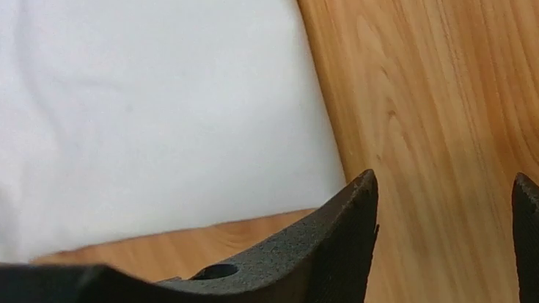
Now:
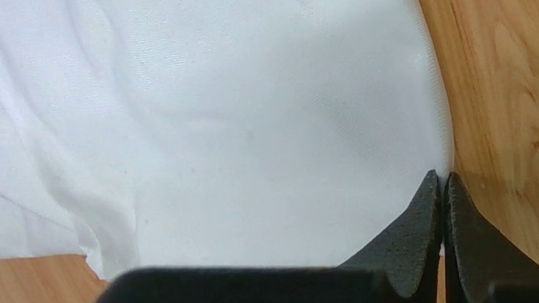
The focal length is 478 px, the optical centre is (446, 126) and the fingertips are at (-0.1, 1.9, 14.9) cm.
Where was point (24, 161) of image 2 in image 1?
out of view
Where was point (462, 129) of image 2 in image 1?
[333, 104]
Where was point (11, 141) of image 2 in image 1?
out of view
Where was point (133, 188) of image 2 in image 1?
[20, 163]
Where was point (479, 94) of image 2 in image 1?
[346, 73]
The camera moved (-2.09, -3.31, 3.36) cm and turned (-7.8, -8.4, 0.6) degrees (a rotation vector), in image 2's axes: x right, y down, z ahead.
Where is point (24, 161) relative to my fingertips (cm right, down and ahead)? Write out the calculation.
Same point in image 1: out of view, so can't triangulate
Estimated depth ≈ 24.7 cm
Right of the camera ≈ -22.1 cm
Down from the camera ≈ 1.9 cm
From the fingertips = (right, down, depth) − fingertips = (-22.1, 1.9, 24.7) − (-0.1, 1.9, 14.9) = (-22.0, 0.0, 9.8) cm
Between the fingers? no
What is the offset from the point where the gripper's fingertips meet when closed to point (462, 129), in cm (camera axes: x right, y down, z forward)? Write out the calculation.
Same point in image 1: (333, 104)
Lens distortion: small
Corrected for the turn = (333, 104) rotated by (7.8, 8.4, -0.6) degrees = (403, 40)
Shift in y = 40 − 129 = -89 px
Pixels from centre = 40 − 126 = -86 px
Depth = (focal length × move down − pixels from centre × move ahead) ÷ shift = (478 × (-3.31) − (-86) × 3.36) ÷ (-89) = (-1582.18 − (-288.96)) ÷ (-89) = -1293.22 ÷ (-89) = 14.5 cm
Right of the camera = (x − centre x) × depth ÷ focal length = (462 − 446) × 14.5 ÷ 478 = 0.5 cm
Down from the camera = (y − centre y) × depth ÷ focal length = (129 − 126) × 14.5 ÷ 478 = 0.1 cm
From the fingertips = (right, down, depth) − fingertips = (0.5, 0.1, 14.5) − (-0.1, 1.9, 14.9) = (0.6, -1.8, -0.4) cm
Between the fingers? maybe
